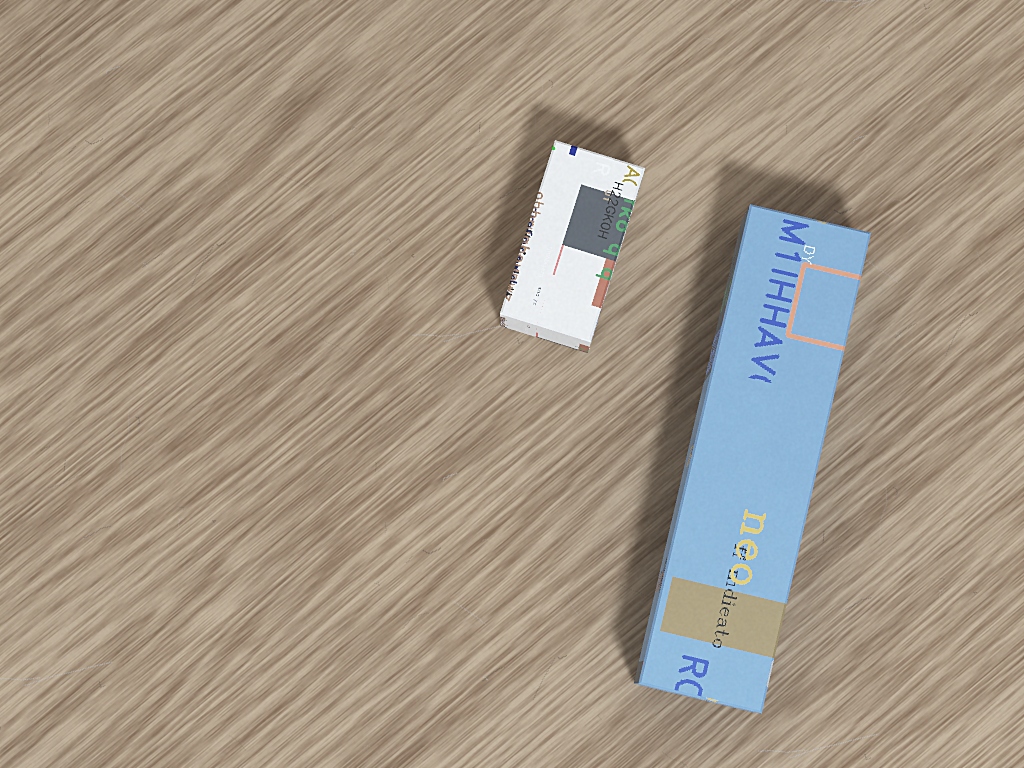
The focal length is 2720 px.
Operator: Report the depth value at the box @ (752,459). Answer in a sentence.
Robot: The camera is 95.4 centimeters from the box @ (752,459).
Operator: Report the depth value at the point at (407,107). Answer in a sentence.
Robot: The camera is 100.7 centimeters from the point at (407,107).
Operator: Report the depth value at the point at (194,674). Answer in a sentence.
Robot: The camera is 98.4 centimeters from the point at (194,674).
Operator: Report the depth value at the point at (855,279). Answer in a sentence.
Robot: The camera is 96.1 centimeters from the point at (855,279).
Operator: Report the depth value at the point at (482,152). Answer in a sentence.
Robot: The camera is 100.5 centimeters from the point at (482,152).
